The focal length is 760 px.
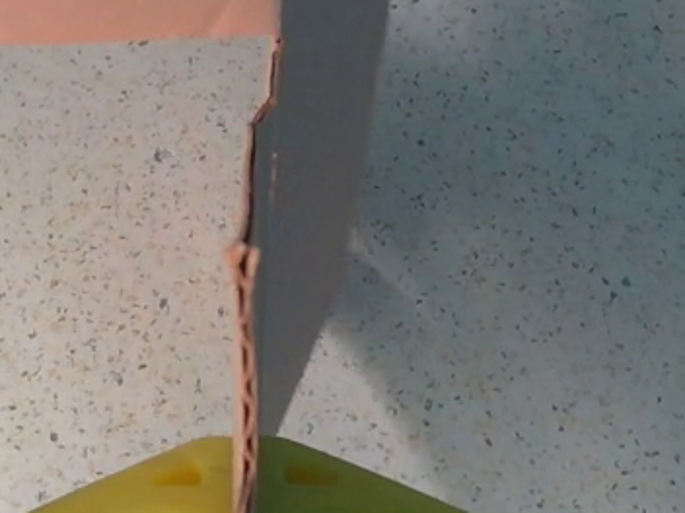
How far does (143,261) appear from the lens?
0.346 m

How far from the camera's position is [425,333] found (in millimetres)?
349

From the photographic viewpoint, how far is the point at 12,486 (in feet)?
1.035

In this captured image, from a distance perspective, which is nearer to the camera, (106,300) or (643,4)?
(106,300)

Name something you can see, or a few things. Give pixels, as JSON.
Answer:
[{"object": "card", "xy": [327, 10]}]

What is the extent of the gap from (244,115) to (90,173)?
80mm

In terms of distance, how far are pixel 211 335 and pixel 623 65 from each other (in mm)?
242

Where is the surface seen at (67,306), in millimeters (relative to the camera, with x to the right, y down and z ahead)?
(-125, 23, 337)

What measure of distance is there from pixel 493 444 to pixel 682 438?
0.078 meters

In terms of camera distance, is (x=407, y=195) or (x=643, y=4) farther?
(x=643, y=4)

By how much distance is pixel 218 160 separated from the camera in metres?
0.362

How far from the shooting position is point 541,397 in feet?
1.135

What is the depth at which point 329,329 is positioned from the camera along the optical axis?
1.133ft

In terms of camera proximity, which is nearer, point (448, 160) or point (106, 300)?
point (106, 300)

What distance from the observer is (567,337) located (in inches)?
13.93

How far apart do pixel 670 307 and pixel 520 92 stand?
0.119 metres

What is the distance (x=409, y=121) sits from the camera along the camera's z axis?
375 mm

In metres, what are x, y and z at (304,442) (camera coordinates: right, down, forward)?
(-0.017, 0.079, 0.332)
